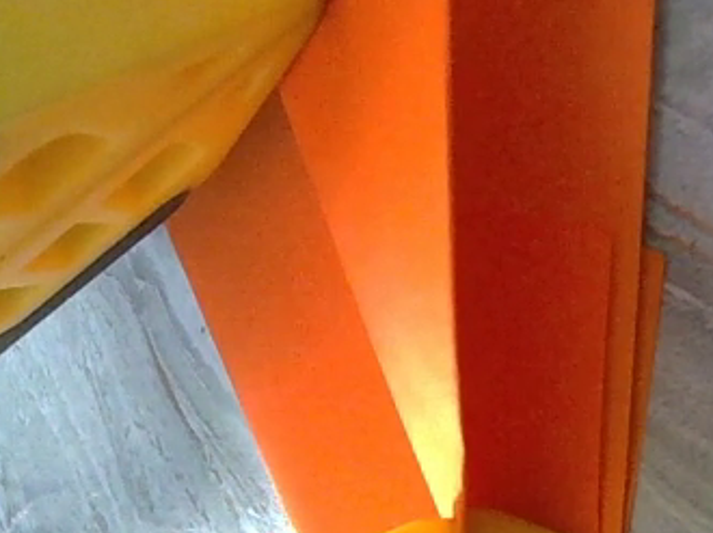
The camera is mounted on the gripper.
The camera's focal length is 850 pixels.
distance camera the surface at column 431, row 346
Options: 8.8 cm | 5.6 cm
8.8 cm
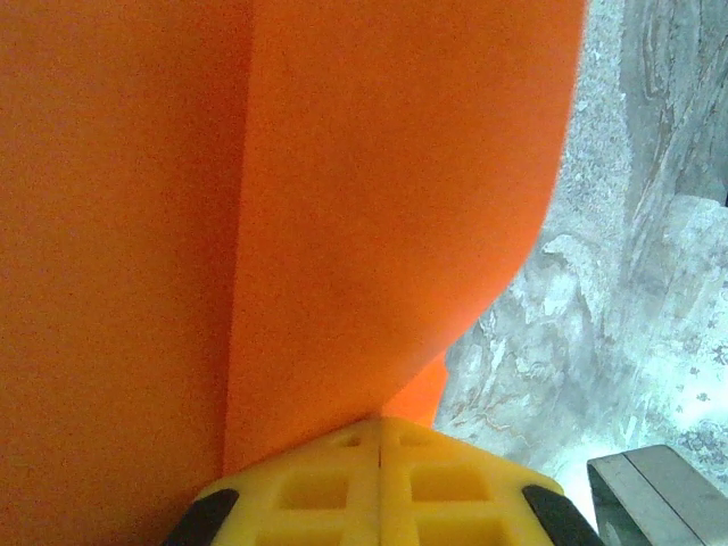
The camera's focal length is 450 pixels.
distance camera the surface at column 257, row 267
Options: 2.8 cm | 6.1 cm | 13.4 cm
6.1 cm
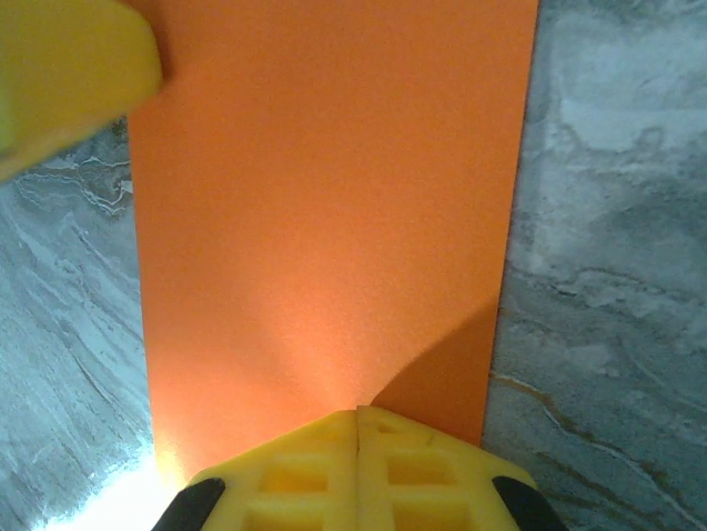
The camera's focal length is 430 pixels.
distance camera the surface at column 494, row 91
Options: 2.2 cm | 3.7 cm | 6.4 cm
6.4 cm
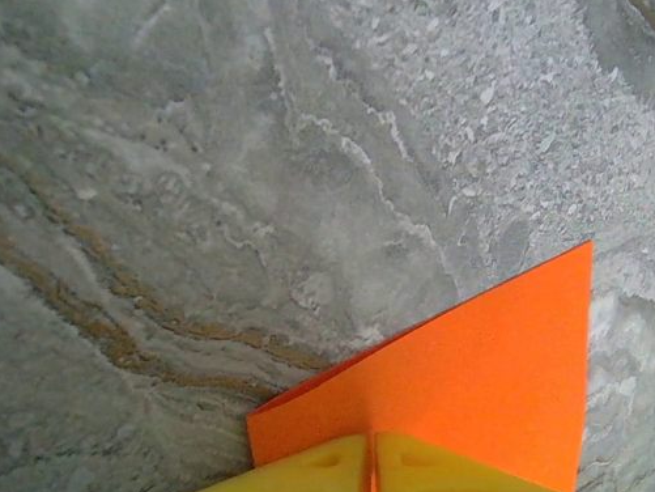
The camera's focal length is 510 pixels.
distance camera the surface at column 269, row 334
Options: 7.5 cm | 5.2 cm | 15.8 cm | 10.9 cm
7.5 cm
